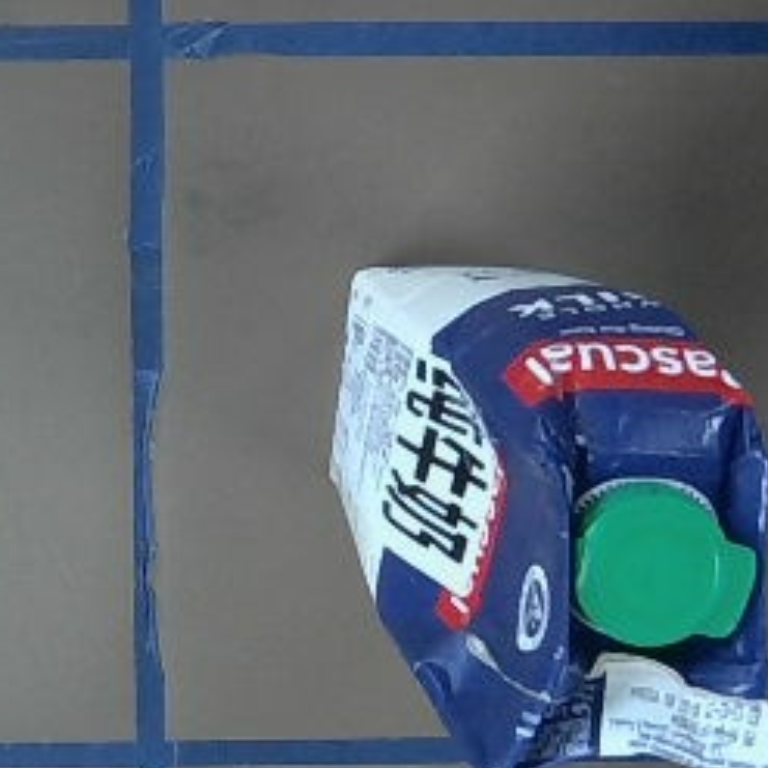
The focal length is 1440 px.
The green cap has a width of 4 centimetres.
